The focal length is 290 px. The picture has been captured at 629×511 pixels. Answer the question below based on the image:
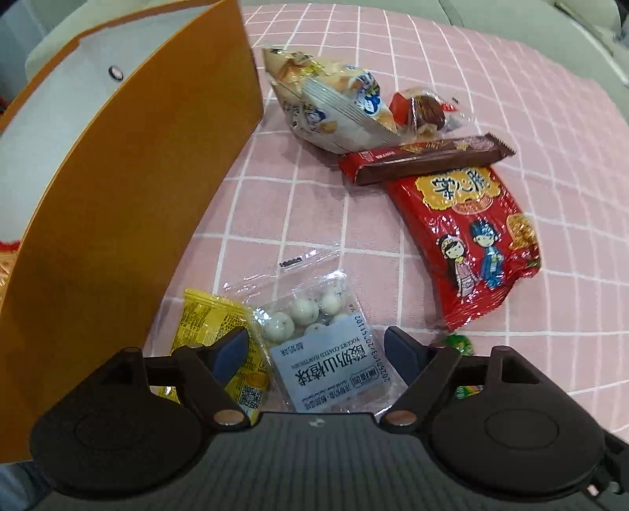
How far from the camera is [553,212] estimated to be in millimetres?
188

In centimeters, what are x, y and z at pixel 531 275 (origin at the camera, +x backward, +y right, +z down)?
(-14.9, 13.7, 0.8)

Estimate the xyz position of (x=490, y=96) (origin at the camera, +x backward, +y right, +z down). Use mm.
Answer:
(-233, 185, -176)

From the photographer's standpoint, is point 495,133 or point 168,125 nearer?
point 168,125

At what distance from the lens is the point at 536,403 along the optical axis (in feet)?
0.175

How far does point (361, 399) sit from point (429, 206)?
0.392 ft

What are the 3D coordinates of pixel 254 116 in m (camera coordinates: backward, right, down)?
(-0.213, -0.049, -0.118)

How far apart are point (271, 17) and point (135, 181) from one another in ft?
1.171

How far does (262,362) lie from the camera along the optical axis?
15.2 cm

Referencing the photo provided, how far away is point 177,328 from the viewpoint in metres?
0.162

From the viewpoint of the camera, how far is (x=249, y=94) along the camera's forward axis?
0.630ft

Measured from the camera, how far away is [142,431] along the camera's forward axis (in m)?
0.048

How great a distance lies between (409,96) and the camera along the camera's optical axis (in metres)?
0.188

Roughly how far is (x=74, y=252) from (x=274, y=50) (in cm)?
16.9

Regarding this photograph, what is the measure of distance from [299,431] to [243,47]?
21.4 centimetres

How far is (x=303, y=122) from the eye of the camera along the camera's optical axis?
172mm

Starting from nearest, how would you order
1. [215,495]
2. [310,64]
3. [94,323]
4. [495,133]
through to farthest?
[215,495]
[94,323]
[310,64]
[495,133]

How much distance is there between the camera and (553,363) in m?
0.151

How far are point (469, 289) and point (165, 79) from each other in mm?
198

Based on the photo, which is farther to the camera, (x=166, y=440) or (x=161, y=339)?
(x=161, y=339)

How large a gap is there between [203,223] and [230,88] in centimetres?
9.7

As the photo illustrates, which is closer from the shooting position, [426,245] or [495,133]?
[426,245]

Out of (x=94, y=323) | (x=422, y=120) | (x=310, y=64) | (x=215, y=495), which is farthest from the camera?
(x=422, y=120)
